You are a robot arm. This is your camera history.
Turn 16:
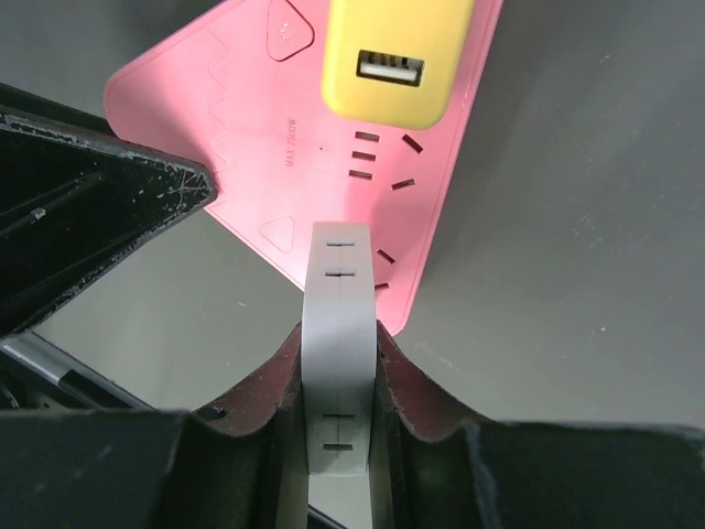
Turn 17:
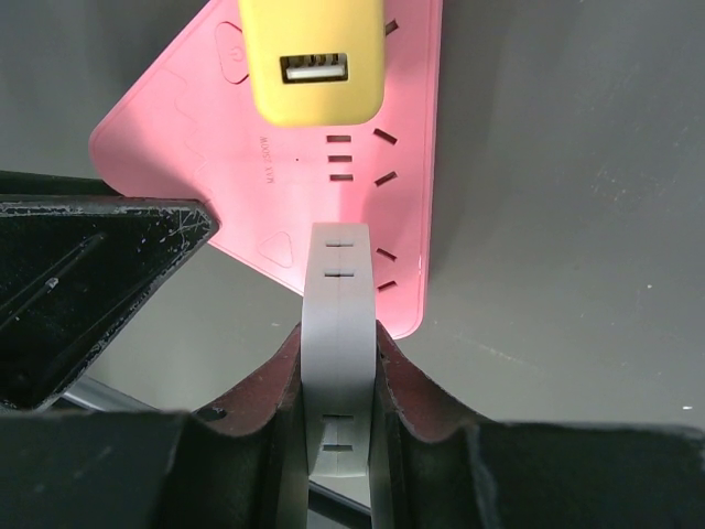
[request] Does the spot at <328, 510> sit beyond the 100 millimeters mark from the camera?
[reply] Yes.
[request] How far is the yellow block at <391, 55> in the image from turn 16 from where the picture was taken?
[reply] ~83 millimeters.
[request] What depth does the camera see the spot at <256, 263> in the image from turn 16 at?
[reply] ~219 millimeters.
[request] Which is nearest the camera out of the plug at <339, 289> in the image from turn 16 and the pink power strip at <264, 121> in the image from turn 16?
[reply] The plug.
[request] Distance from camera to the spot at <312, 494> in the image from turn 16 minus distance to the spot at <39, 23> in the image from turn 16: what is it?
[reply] ~123 millimeters.
